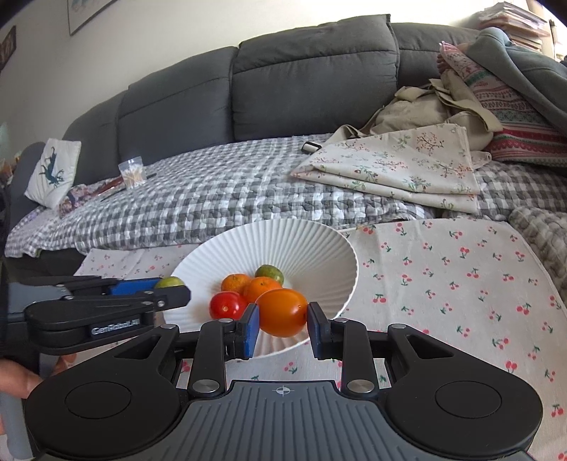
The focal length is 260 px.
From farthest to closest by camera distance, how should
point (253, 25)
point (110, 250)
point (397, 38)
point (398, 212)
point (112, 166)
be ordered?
1. point (112, 166)
2. point (253, 25)
3. point (397, 38)
4. point (110, 250)
5. point (398, 212)

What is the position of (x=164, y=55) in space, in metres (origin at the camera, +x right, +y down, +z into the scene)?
(-0.581, -0.911, 0.936)

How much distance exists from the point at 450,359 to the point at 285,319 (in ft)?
0.277

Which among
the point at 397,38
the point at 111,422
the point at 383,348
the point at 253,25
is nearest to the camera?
the point at 111,422

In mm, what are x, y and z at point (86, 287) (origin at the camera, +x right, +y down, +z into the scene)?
(-170, 37, 179)

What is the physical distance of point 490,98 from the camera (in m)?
0.363

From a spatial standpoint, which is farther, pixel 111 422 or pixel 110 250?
pixel 110 250

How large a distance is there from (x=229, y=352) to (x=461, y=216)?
35.8 cm

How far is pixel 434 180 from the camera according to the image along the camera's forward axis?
35.1cm

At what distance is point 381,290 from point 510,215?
9.75 inches

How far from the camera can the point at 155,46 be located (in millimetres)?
913

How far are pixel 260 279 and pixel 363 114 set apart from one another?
25.78 inches

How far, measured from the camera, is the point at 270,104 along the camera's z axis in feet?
2.531

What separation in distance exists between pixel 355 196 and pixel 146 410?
1.242 feet

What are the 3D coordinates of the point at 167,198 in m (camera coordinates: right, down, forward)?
(-0.226, -0.090, 0.471)

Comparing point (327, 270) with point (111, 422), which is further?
point (327, 270)

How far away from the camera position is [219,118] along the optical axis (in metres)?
0.854

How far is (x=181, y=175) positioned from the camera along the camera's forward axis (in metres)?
0.583

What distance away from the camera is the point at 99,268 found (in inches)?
17.14

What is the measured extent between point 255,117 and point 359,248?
2.183 feet

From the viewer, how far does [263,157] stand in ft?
1.985

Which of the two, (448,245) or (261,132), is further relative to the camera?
(261,132)

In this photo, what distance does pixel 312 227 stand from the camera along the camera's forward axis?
33.0cm
